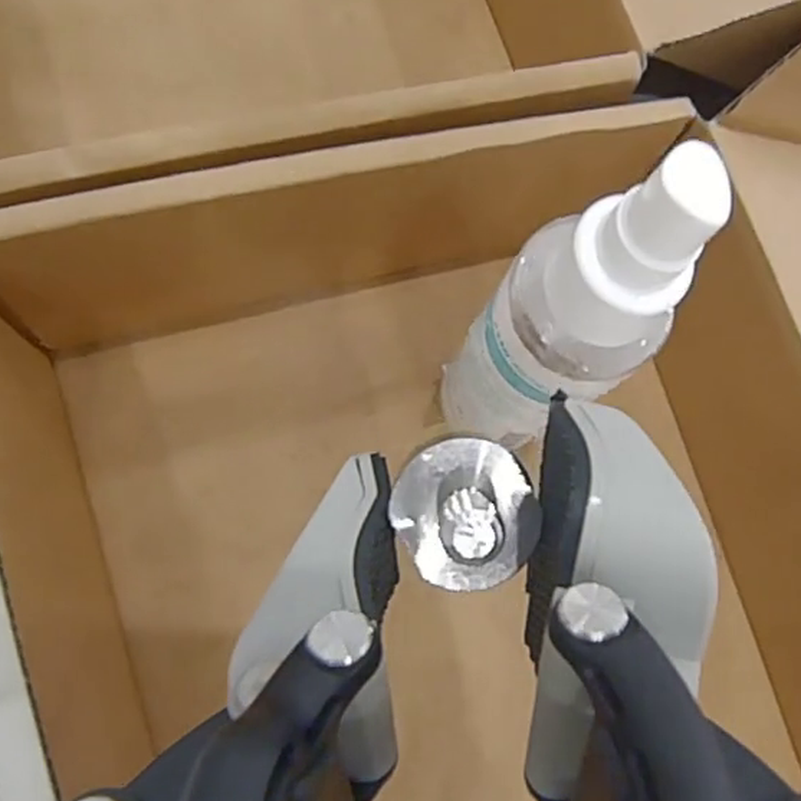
> How much jaw opening does the white nozzle at (662, 222) require? Tell me briefly.
0.7 in
> real length of the white nozzle at (662, 222)? Tell me briefly.
About 1.3 in, I think.
